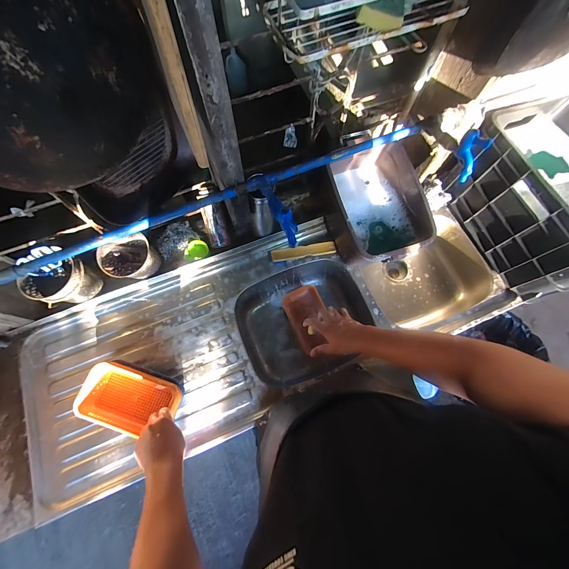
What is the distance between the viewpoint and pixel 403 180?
78.1 centimetres

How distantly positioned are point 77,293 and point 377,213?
0.882 metres

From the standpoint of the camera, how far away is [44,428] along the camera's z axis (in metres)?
0.707

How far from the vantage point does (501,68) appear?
0.522 metres

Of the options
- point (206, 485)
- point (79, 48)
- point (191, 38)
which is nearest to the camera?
point (79, 48)

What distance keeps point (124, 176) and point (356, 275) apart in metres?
0.665

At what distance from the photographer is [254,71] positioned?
188.6 cm

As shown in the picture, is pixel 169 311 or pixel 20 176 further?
pixel 169 311

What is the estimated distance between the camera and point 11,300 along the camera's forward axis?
70.6 cm

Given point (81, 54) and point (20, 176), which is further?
point (20, 176)

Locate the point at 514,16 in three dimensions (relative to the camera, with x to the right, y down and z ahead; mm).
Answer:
(398, -465, 468)

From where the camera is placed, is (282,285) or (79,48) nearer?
(79,48)

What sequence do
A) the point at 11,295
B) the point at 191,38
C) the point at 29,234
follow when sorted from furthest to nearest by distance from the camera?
the point at 29,234
the point at 11,295
the point at 191,38

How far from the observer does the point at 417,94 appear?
2.584ft

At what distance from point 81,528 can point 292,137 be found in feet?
6.011

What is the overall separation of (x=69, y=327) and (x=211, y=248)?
0.475 meters

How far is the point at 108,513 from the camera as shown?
4.108 feet

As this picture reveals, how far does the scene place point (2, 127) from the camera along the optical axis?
261 millimetres

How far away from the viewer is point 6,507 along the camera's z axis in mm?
657

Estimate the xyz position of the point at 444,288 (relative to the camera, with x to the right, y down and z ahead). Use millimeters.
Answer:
(583, 15, 984)

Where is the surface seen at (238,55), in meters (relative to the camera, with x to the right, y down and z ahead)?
(-0.308, -1.547, 1.820)

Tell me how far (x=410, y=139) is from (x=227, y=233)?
0.691m

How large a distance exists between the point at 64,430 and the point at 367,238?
0.973 metres
